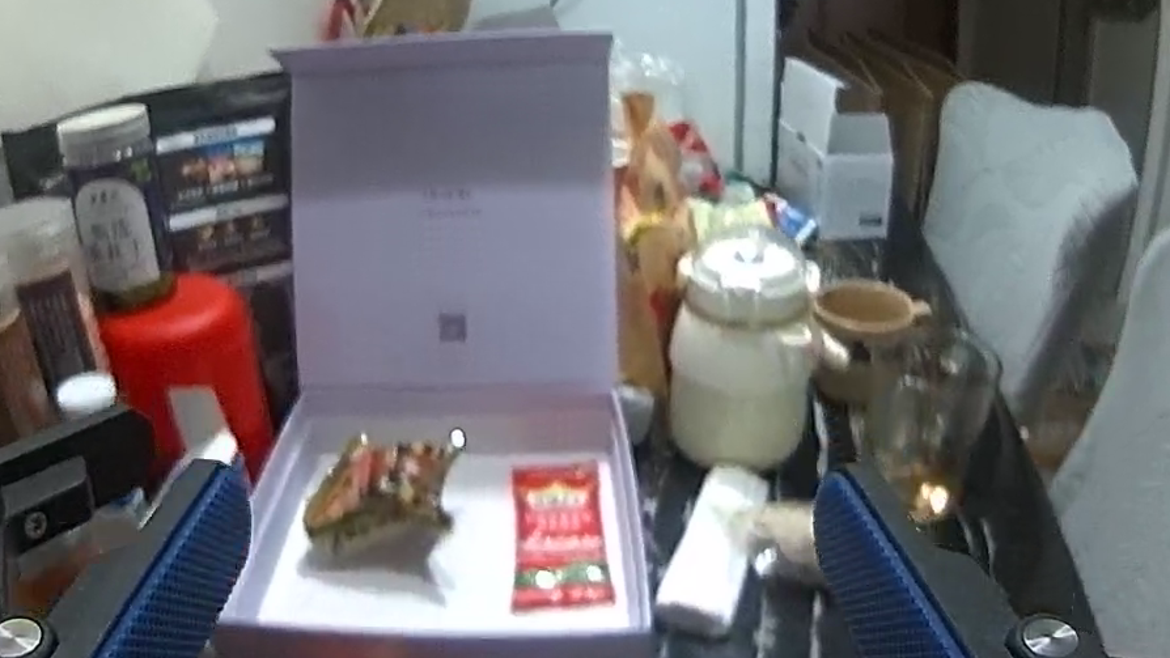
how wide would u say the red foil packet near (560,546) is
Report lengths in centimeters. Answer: 5.3
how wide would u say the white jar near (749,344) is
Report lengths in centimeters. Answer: 9.9
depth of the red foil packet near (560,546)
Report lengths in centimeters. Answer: 46.0
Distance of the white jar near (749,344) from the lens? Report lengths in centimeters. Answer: 48.7
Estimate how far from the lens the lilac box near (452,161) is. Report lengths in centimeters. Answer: 54.4
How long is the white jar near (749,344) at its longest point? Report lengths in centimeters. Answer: 15.5
